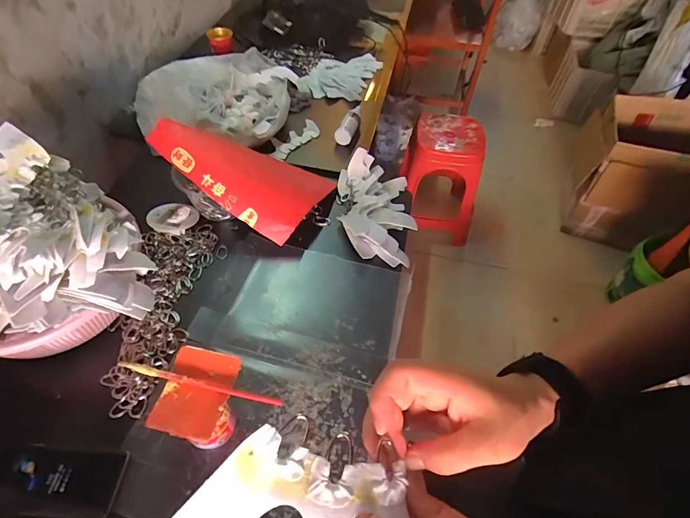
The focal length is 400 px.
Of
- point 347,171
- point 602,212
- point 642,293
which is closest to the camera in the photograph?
point 642,293

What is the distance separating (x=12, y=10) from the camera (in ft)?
2.139

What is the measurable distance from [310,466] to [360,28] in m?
1.414

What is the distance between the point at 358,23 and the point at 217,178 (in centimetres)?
97.1

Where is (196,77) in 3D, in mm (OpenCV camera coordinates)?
(-328, -402, 875)

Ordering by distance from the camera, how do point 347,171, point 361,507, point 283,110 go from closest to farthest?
1. point 361,507
2. point 347,171
3. point 283,110

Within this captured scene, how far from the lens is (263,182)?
0.687m

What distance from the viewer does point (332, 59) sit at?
3.844 feet

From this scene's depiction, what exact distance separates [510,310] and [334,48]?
131.5 cm

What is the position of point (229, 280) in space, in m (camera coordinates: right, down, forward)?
(-0.192, 0.036, 0.654)

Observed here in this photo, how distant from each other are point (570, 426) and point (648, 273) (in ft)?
5.008

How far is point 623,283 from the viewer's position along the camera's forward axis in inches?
60.21

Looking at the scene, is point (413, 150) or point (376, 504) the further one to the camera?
point (413, 150)

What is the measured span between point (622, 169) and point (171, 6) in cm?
173.2

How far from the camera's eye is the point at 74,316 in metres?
0.498

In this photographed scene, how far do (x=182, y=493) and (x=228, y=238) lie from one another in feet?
1.446

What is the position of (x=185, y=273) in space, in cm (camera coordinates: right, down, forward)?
(-27.0, 2.5, 67.0)

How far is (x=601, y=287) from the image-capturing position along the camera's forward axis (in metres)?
1.815

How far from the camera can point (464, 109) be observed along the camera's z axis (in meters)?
2.677

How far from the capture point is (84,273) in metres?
0.479

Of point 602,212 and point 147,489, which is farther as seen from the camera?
point 602,212

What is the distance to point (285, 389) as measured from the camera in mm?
555

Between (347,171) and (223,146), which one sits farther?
(347,171)
